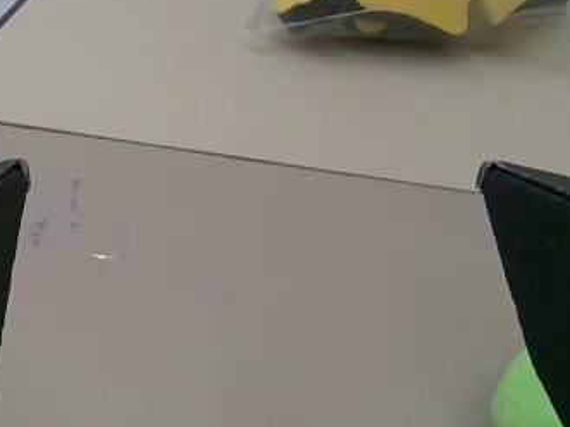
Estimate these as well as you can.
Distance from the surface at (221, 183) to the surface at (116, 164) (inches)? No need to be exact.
2
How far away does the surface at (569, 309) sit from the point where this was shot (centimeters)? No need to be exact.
9
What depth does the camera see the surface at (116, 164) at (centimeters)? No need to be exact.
30
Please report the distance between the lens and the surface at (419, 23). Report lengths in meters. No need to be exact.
0.37
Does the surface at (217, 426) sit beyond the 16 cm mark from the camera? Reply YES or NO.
YES.
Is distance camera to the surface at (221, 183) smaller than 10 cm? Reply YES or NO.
NO.
